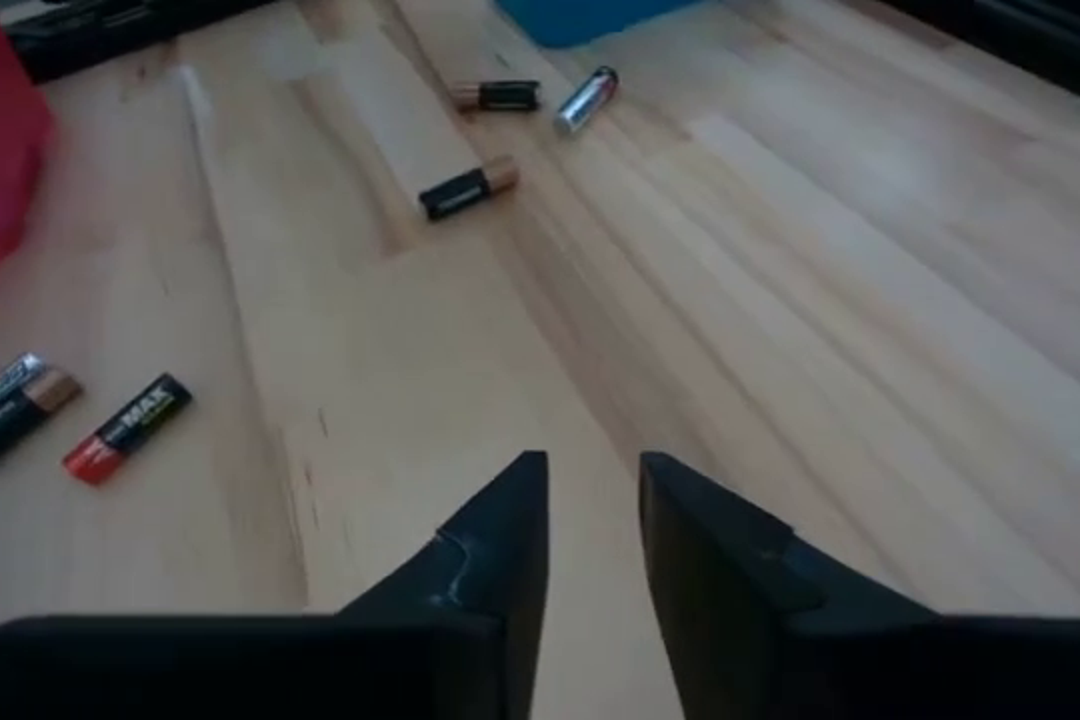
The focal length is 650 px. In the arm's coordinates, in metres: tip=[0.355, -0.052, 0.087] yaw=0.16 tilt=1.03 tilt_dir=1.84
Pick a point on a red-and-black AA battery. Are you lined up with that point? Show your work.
Red-and-black AA battery: at (133, 427)
Spot straight below the gripper: (628, 636)
Gap right in the image ≈ -0.182 m
Gap up in the image ≈ 0.080 m
Image right, in the arm's axes = (cos(yaw), sin(yaw)) = (cos(0.16), sin(0.16)) = (0.987, 0.159)
Image up, in the arm's axes = (-sin(yaw), cos(yaw)) = (-0.159, 0.987)
Move = gap right · image right + gap up · image up = -0.182 · (0.987, 0.159) + 0.080 · (-0.159, 0.987) = (-0.192, 0.050) m
Target = tip + move = (0.355, -0.052) + (-0.192, 0.050) = (0.163, -0.002) m
Length of the move = √((-0.192)² + 0.050²) = 0.198 m
Lined up (within 0.02 m)? 0.198 ≥ 0.02, so no
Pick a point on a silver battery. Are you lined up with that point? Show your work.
Silver battery: at (599, 87)
Spot straight below the gripper: (628, 636)
Gap right in the image ≈ 0.009 m, after correcting for the viewing angle (in raw pixels, the point is left of the landing spot)
Gap up in the image ≈ 0.272 m
Image right, in the arm's axes = (cos(yaw), sin(yaw)) = (cos(0.16), sin(0.16)) = (0.987, 0.159)
Image up, in the arm's axes = (-sin(yaw), cos(yaw)) = (-0.159, 0.987)
Move = gap right · image right + gap up · image up = 0.009 · (0.987, 0.159) + 0.272 · (-0.159, 0.987) = (-0.034, 0.270) m
Target = tip + move = (0.355, -0.052) + (-0.034, 0.270) = (0.321, 0.218) m
Length of the move = √((-0.034)² + 0.270²) = 0.272 m
Lined up (within 0.02 m)? 0.272 ≥ 0.02, so no
